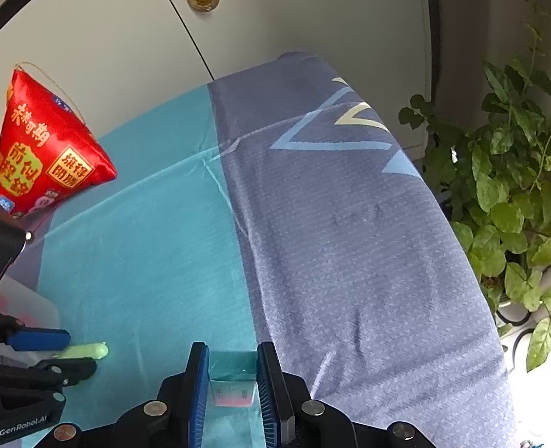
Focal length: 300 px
By how much does the camera's distance to the spot at x=284, y=241 exceed its distance to the spot at x=206, y=335?
Answer: 2.9cm
Does the spot at x=113, y=238 lie farther from the camera than the grey-blue cloth at x=357, y=256?
Options: No | Yes
Answer: Yes
Between the spot at x=219, y=203 and the spot at x=473, y=340, which is nearer the lens?
Options: the spot at x=473, y=340 | the spot at x=219, y=203
Answer: the spot at x=473, y=340
